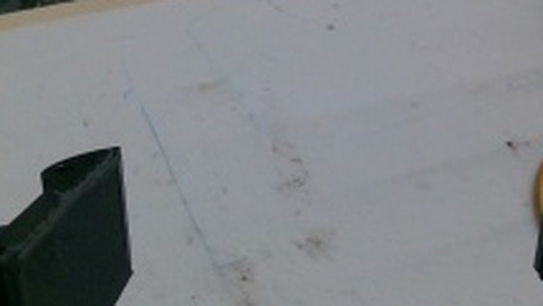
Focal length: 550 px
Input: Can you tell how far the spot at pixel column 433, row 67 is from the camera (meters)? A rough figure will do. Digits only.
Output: 0.35
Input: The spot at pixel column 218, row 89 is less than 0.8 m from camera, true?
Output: yep
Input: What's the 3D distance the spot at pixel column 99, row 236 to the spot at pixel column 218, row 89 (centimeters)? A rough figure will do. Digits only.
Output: 25
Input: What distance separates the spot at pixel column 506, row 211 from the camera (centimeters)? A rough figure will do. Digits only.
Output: 26
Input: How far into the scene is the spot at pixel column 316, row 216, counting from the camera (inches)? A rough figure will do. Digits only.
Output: 10
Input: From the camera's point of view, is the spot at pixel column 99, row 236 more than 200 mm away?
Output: nope
